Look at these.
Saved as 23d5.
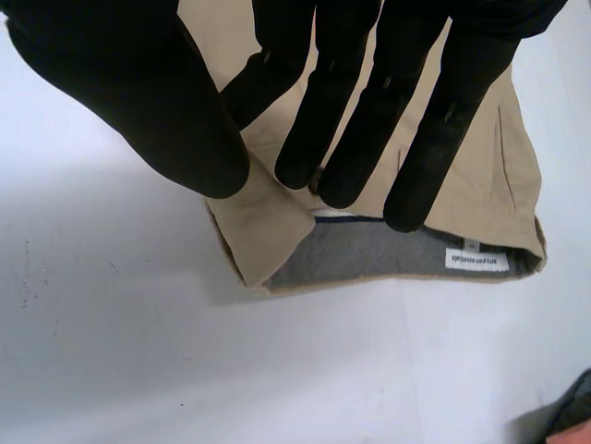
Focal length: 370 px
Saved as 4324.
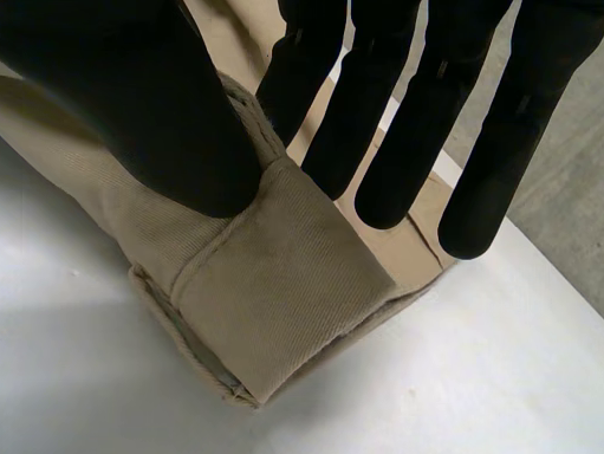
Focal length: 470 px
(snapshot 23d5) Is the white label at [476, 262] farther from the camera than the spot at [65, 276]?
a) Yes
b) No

a

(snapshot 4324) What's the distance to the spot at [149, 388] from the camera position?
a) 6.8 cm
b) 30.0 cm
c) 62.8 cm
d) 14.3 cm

d

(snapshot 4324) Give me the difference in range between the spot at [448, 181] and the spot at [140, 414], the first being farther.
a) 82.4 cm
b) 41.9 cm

b

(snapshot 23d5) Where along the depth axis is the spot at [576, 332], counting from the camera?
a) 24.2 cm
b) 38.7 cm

b

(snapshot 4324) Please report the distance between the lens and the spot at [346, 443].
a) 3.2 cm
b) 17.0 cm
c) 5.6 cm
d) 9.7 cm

b

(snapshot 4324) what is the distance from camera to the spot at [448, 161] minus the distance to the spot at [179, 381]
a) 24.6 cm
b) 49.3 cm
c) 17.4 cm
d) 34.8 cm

b

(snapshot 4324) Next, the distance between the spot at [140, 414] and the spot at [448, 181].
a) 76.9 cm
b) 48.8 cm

b

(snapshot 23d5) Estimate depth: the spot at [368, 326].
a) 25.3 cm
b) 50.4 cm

a

